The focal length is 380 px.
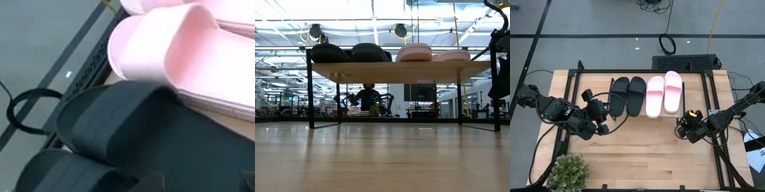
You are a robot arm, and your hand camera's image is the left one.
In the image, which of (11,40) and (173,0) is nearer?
(173,0)

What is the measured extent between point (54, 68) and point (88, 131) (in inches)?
72.70

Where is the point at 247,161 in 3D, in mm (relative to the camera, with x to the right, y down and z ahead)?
(99, 54, 302)

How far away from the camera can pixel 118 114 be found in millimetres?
346

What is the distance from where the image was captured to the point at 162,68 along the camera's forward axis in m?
0.383

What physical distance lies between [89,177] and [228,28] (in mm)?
226

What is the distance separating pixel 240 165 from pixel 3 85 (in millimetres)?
2069

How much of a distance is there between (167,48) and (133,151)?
0.353ft

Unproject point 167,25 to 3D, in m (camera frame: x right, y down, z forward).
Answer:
(0.042, -0.072, 0.395)

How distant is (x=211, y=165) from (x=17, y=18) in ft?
8.204

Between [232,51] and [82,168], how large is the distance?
0.189 m

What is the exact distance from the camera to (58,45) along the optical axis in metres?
2.275

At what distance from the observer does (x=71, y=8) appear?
2.447 m

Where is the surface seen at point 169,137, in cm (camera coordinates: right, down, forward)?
(4.0, 3.8, 35.0)

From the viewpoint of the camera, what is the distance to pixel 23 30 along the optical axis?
2.497 metres

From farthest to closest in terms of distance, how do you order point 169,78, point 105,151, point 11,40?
point 11,40 → point 169,78 → point 105,151

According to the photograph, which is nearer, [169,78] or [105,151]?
[105,151]

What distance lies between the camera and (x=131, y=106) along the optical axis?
1.141 feet

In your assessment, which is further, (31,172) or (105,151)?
(31,172)

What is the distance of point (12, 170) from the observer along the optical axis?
181.8 centimetres

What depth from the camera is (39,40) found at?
236.9 centimetres

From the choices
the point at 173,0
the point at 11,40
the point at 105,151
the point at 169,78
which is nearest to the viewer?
the point at 105,151

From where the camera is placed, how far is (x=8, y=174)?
1.812 m
